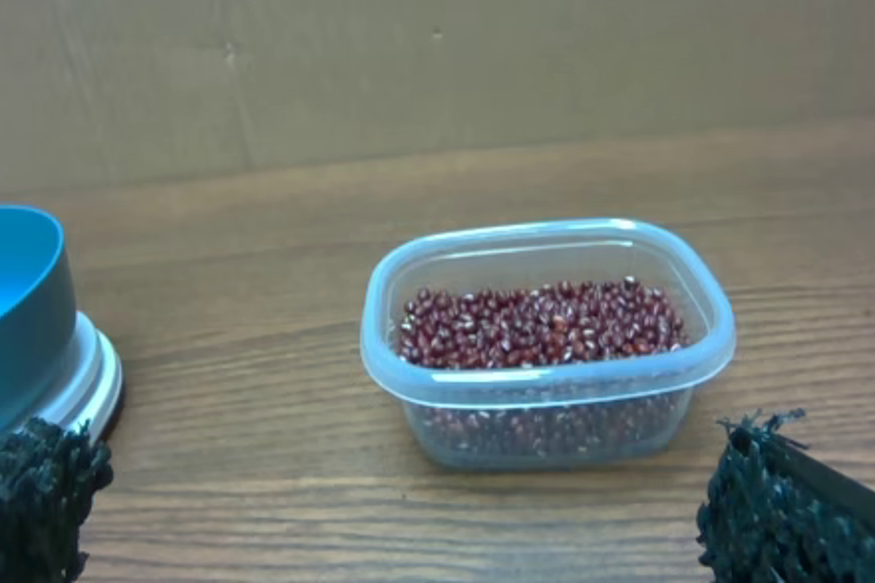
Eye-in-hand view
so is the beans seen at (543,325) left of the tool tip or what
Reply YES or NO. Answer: NO.
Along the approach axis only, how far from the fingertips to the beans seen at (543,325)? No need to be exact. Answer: Roughly 0.20 m.
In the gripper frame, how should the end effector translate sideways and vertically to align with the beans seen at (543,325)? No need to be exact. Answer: 0.07 m to the right and 0.11 m down.
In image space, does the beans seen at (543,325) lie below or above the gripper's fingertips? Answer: Above.
